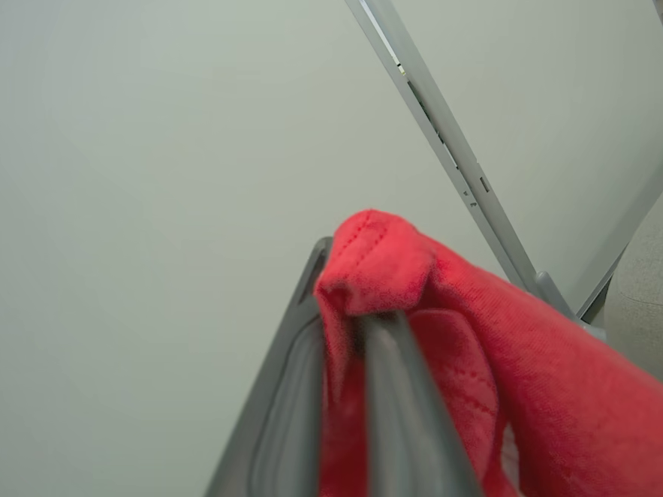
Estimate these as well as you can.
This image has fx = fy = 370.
* **closest between the spot at pixel <181, 443> and the spot at pixel <580, 200>:** The spot at pixel <181, 443>.
* **the spot at pixel <504, 239> or the spot at pixel <632, 77> in front:** The spot at pixel <504, 239>.
* **sensor-to-spot at pixel <252, 58> distance:** 53.9 centimetres.
* **direct distance the spot at pixel <181, 443>–the spot at pixel <632, 77>:** 133.8 centimetres.
* **the spot at pixel <643, 118> distance from lens:** 96.1 centimetres.
